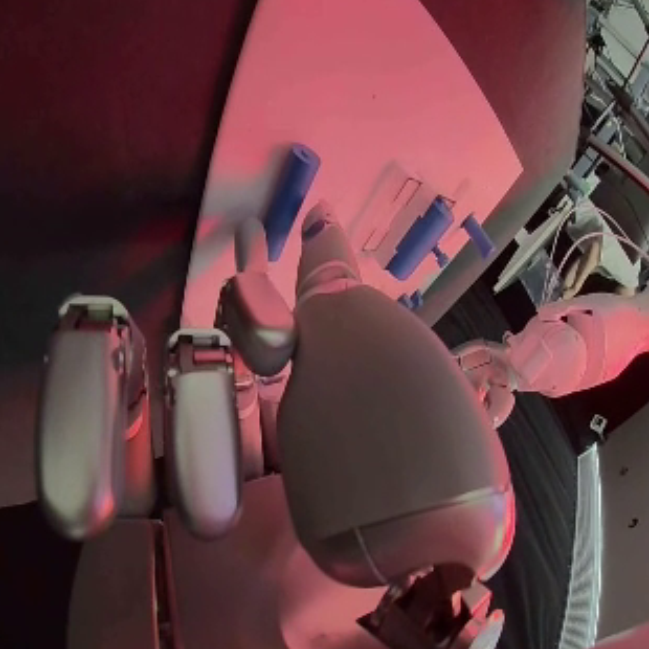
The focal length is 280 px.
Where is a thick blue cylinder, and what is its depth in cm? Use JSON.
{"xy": [419, 239], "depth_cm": 19.8}
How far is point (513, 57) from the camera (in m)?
0.14
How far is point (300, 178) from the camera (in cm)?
11.4
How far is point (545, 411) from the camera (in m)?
2.07
